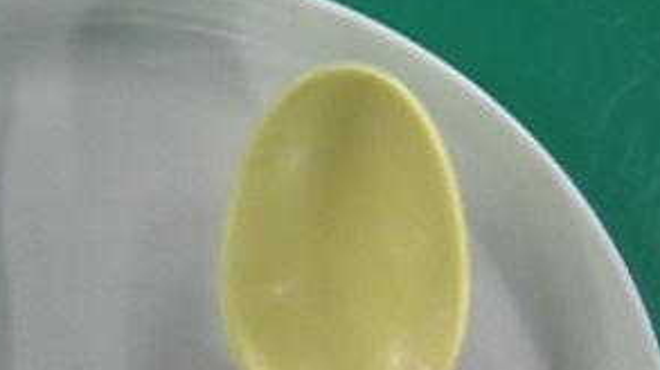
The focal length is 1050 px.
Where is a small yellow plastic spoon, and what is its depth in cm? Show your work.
Pixel: (345, 251)
Endpoints: (224, 315), (465, 315)
Apparent size = 465 - 224 = 241 px
Real size ≈ 3.6 cm
Distance from the camera = focal length * real size / apparent size = 1050 * 3.6 / 241 = 15.7 cm
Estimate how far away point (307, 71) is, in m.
0.17
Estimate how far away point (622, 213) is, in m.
0.19
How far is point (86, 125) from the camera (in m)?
0.17
